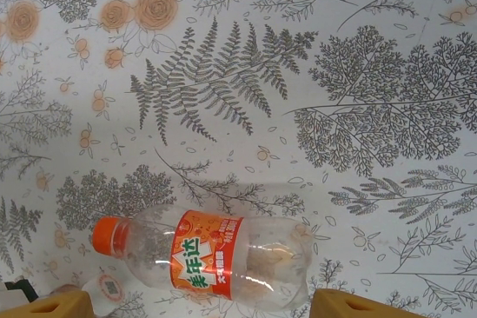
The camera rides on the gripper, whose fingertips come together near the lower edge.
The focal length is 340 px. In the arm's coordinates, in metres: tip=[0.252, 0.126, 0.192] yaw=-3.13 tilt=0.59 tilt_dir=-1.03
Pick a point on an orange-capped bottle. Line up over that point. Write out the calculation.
Orange-capped bottle: at (208, 253)
Going straight down, the gripper lands at: (275, 236)
Offset right in the picture ~ -0.036 m
Offset up in the picture ~ -0.006 m
Picture right, in the arm's axes = (cos(yaw), sin(yaw)) = (cos(-3.13), sin(-3.13)) = (-1.000, -0.012)
Picture up, in the arm's axes = (-sin(yaw), cos(yaw)) = (0.012, -1.000)
Move = offset right * picture right + offset up * picture up = -0.036 * (-1.000, -0.012) + (-0.006) * (0.012, -1.000) = (0.036, 0.006) m
Target = tip + move = (0.252, 0.126) + (0.036, 0.006) = (0.288, 0.132) m
Length of the move = sqrt(0.036**2 + 0.006**2) = 0.036 m
Already lined up (within 0.02 m)? 0.036 >= 0.02, so no
